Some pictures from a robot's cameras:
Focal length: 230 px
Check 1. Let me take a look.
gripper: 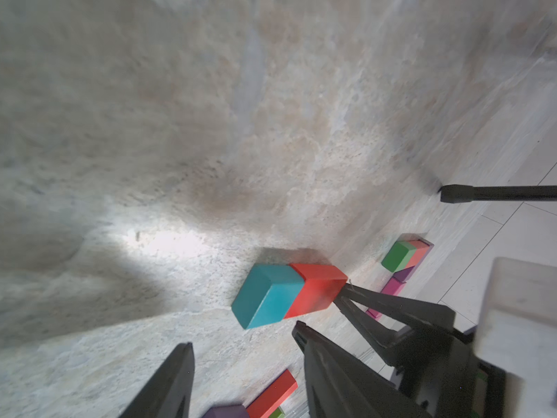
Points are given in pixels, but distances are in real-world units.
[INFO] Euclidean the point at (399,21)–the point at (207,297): 134 millimeters.
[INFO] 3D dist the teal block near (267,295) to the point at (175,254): 50 millimeters.
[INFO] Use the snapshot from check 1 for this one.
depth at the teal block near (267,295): 112 millimeters.
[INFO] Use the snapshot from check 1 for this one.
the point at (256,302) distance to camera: 114 millimeters.
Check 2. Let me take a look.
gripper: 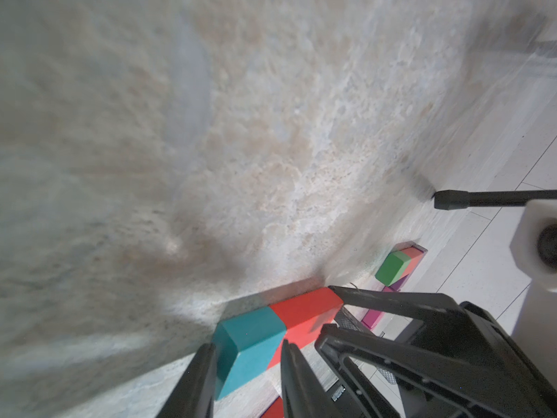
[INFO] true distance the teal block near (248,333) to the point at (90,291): 63 millimeters.
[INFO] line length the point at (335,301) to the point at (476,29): 147 millimeters.
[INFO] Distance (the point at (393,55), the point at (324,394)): 104 millimeters.
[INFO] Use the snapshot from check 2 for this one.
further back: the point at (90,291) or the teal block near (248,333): The teal block near (248,333).
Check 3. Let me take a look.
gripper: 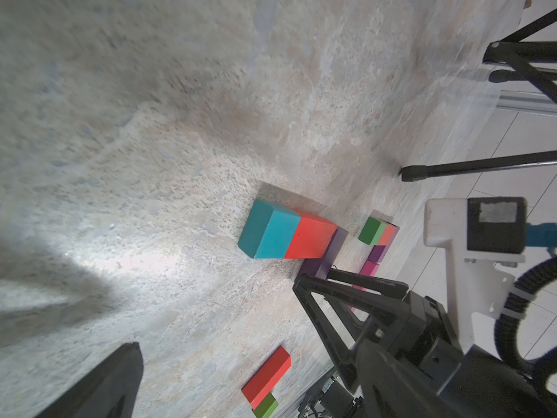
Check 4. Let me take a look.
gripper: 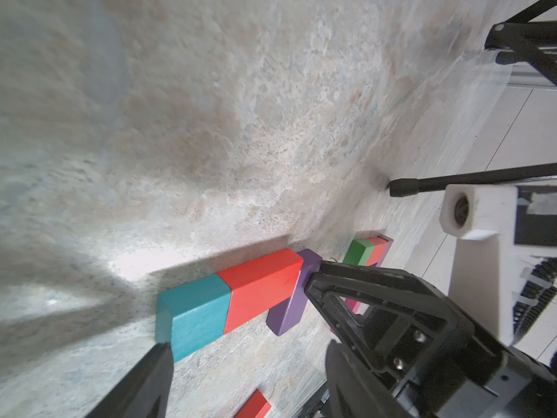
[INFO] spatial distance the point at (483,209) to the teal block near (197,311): 169 millimeters.
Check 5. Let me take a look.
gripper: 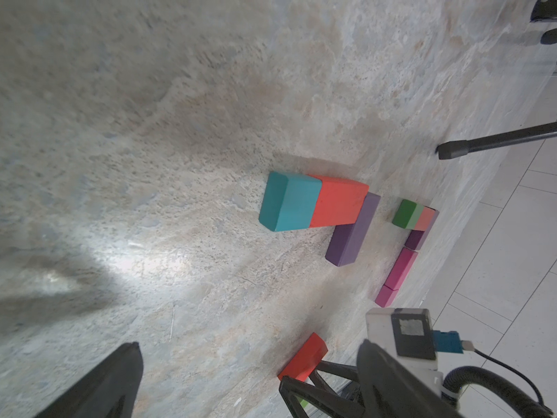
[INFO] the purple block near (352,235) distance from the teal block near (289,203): 89 millimeters.
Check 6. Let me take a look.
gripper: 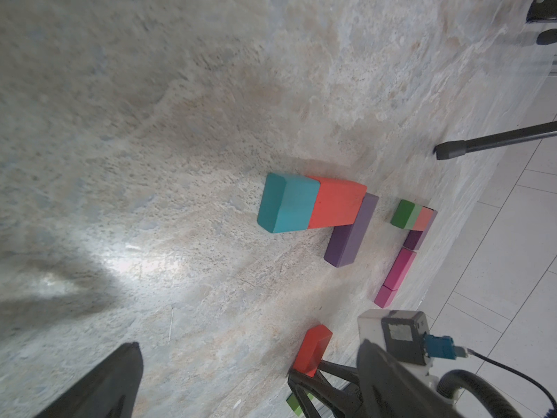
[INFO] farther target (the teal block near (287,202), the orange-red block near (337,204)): The orange-red block.
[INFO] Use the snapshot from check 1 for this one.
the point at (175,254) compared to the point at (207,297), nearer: The point at (175,254).
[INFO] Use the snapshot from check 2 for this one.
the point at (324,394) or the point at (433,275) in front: The point at (324,394).
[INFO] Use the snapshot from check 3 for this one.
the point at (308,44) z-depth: 116 millimeters.
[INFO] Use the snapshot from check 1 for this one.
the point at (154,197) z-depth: 67 millimeters.
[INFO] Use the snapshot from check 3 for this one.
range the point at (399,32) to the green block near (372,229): 183 millimeters.
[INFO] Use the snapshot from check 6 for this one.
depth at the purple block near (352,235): 197 millimeters.
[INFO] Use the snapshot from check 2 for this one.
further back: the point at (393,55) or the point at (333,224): The point at (333,224).
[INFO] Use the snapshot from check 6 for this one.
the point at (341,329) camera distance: 319 millimeters.
